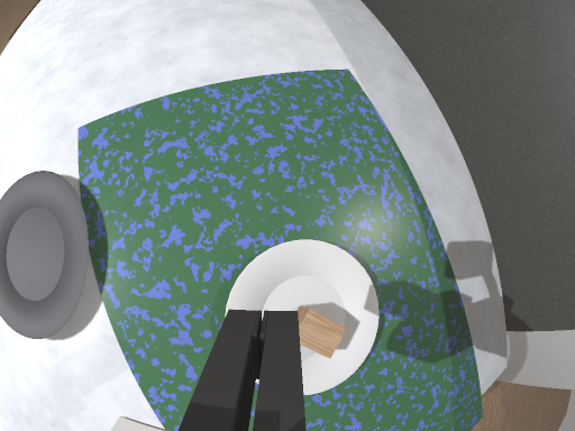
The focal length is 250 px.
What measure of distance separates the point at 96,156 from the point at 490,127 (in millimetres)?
690

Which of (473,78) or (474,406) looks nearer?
(474,406)

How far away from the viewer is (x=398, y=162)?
296 millimetres

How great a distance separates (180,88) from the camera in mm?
250

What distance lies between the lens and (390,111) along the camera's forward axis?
0.325 m

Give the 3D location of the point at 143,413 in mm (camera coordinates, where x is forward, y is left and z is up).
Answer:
(151, 135, -186)

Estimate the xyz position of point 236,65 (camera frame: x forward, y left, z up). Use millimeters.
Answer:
(279, 67, 196)

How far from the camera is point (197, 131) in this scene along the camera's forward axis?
0.238 m

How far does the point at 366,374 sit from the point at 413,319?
0.273 feet

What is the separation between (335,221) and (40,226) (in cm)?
31.3

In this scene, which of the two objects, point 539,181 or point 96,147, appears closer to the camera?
point 96,147

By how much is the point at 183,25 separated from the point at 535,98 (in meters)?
0.647

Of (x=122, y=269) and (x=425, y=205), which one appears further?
(x=425, y=205)

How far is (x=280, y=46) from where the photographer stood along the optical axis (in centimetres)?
31.0

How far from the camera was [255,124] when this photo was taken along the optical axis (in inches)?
10.13

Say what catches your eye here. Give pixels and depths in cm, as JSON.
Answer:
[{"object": "plate", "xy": [320, 290], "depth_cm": 22.2}, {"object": "block", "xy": [319, 331], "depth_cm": 18.4}]

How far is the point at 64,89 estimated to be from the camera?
0.687 feet

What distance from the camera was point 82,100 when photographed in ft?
0.701
